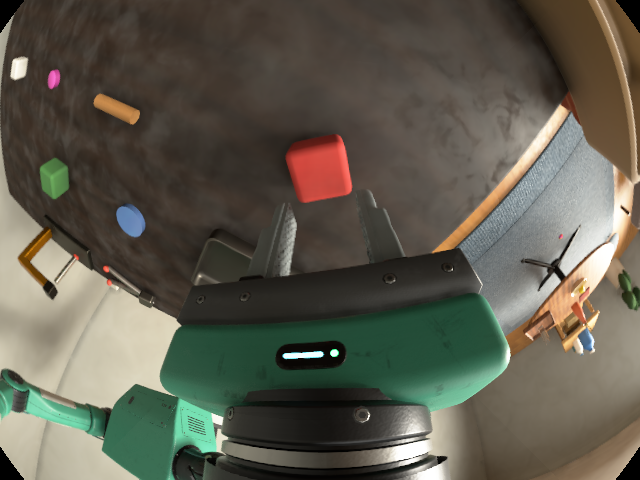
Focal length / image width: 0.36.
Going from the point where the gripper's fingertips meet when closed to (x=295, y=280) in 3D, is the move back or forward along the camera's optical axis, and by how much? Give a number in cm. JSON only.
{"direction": "back", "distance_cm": 8.4}

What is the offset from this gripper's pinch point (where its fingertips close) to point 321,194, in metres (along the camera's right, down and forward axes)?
(-0.002, -0.013, 0.013)

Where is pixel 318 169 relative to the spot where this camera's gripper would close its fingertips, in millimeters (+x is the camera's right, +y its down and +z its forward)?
(-4, -29, 0)

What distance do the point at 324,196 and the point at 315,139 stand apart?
48mm

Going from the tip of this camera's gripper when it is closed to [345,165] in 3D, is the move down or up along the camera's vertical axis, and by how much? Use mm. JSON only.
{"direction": "up", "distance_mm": 32}

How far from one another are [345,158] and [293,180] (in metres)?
0.043

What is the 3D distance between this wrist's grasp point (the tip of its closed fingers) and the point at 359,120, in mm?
84

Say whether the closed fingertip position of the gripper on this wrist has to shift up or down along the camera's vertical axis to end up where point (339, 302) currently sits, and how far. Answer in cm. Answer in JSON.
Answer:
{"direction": "down", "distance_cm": 4.2}

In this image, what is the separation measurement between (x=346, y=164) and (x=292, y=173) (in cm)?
4.1

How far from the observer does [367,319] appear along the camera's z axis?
61 millimetres

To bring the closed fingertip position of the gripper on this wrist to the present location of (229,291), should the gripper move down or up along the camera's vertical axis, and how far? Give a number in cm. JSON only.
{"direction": "down", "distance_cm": 4.2}

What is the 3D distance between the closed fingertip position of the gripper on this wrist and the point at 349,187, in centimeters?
2.9

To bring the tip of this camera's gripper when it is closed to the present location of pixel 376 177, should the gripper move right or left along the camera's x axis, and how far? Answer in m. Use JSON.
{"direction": "right", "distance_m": 0.050}

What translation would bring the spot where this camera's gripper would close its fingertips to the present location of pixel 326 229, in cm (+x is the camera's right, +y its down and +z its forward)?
(0.4, 1.2, 7.9)

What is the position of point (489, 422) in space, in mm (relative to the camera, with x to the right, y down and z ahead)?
(3336, 3592, 2586)

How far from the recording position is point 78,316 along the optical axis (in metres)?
0.992

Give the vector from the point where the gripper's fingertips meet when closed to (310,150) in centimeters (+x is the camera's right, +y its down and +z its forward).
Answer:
(-1.0, -4.1, -0.7)

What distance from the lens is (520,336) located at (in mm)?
2411

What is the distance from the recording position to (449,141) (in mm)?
179

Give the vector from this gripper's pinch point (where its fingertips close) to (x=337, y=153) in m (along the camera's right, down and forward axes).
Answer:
(0.009, -0.039, -0.007)
